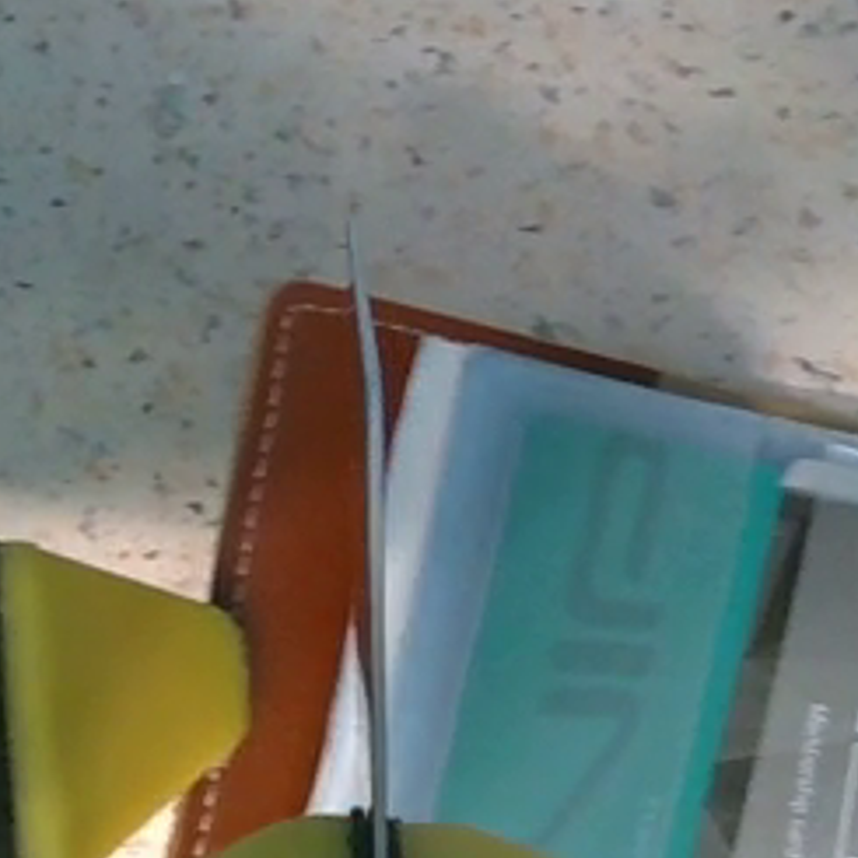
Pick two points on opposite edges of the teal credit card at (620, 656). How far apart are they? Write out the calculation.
Real size ≈ 3.4 cm
Opposite edges: (482, 622), (733, 685)
Size in pixels = √((733 − 482)² + (685 − 622)²) = 259 px
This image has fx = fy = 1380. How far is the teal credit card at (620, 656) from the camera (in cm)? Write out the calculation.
Distance from the camera = focal length × real size ÷ size in pixels = 1380 × 3.4 ÷ 259 = 18.1 cm
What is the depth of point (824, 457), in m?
0.19
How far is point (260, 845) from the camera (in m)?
0.09
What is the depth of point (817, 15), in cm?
20.0
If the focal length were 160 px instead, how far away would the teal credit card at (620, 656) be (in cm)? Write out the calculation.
Distance from the camera = focal length × real size ÷ size in pixels = 160 × 3.4 ÷ 259 = 2.1 cm
